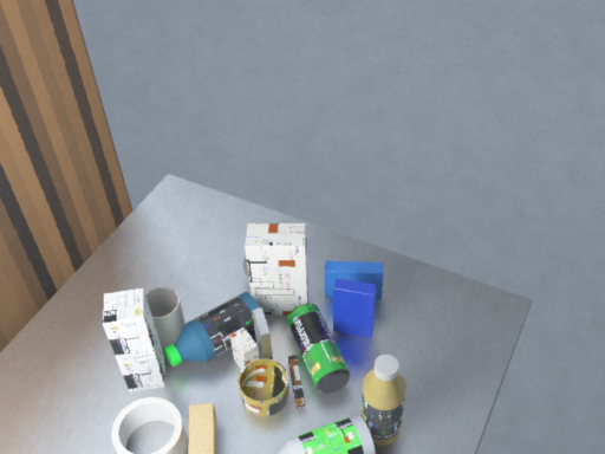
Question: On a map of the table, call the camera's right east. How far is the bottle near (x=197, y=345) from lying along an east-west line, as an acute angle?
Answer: Around 34 deg

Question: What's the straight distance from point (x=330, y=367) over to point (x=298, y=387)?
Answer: Around 2.3 in

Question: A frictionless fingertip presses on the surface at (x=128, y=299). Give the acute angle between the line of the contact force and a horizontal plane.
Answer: Around 90 deg

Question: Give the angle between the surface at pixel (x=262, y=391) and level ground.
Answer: Around 0 deg

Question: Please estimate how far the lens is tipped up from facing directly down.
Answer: Around 44 deg

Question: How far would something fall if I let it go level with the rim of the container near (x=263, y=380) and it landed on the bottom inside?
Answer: Around 1.4 in

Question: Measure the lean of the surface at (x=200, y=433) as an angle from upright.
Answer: Around 90 deg

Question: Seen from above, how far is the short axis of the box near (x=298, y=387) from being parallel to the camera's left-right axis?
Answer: Around 7 deg

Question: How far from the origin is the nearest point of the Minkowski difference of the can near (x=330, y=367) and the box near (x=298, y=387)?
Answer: Around 0.3 in

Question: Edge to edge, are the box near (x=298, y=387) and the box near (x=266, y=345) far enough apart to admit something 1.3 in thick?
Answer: No

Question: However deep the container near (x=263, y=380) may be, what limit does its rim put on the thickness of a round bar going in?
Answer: Around 2.6 in

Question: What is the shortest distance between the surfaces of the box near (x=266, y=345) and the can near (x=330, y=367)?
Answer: Around 1.6 in

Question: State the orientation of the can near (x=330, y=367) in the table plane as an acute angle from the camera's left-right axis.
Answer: Around 70 deg

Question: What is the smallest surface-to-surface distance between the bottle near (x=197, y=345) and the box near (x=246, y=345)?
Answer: Around 0.3 in

